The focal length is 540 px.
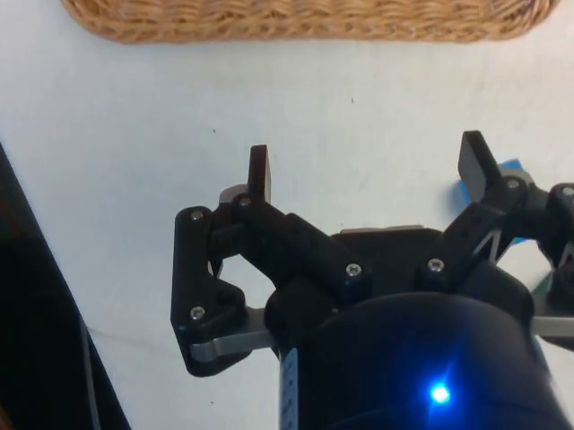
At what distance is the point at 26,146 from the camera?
456 mm

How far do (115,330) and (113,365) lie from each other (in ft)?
0.226

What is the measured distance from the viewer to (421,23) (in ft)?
1.085

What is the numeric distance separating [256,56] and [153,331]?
34.6 cm

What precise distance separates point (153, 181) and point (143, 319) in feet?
0.627

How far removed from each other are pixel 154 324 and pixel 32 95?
0.282 m

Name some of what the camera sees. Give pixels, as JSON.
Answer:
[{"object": "blue block", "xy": [513, 164]}]

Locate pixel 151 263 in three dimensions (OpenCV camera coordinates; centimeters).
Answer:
(-13.8, 3.9, 54.5)

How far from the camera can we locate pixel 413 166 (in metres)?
0.467

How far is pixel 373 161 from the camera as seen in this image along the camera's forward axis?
1.524 feet

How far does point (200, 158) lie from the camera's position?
463 mm

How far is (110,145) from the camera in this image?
0.455 metres

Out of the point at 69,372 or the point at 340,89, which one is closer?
the point at 340,89

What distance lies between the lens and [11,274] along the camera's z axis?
0.585 metres

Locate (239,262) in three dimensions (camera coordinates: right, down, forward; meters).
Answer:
(-0.049, 0.037, 0.543)

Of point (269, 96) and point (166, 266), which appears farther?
point (166, 266)

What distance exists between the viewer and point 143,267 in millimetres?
548

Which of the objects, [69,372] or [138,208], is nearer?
[138,208]
